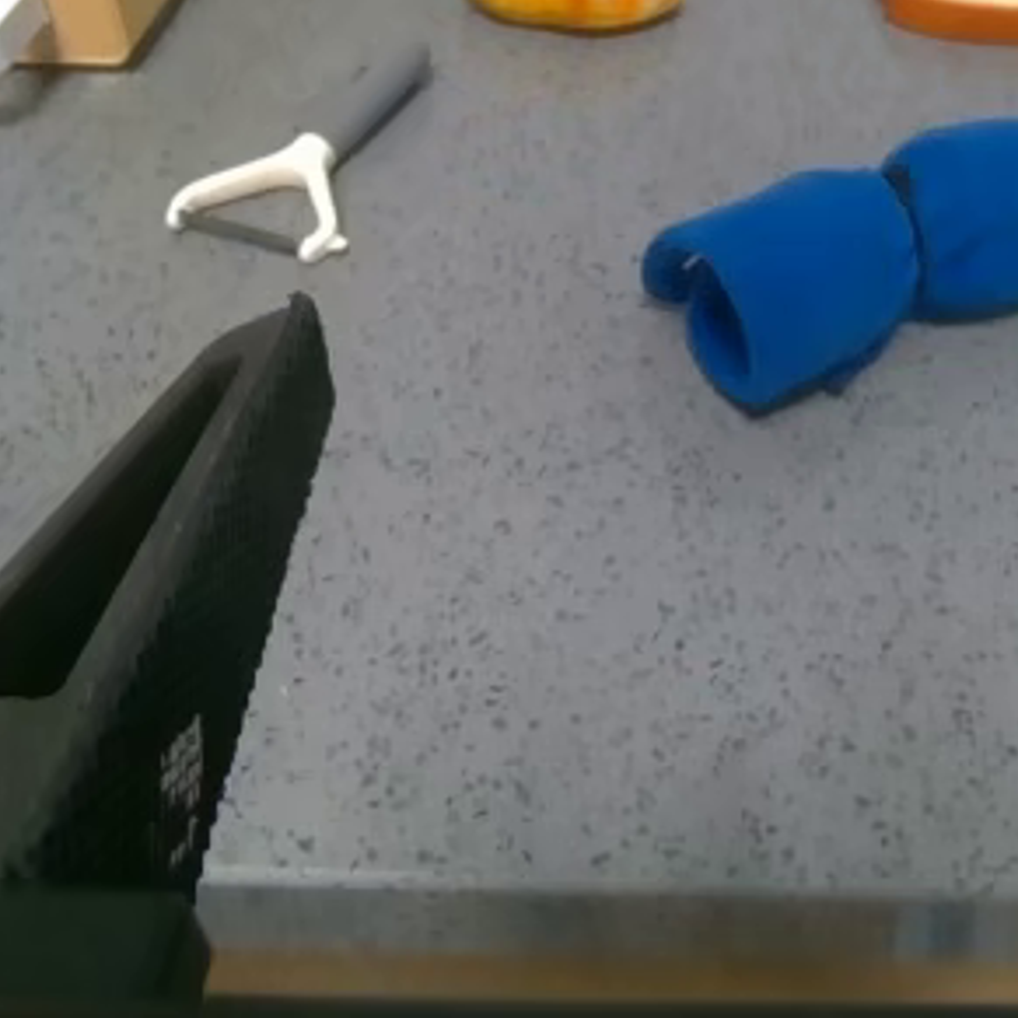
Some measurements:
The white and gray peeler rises 0.7 inches from the work surface.
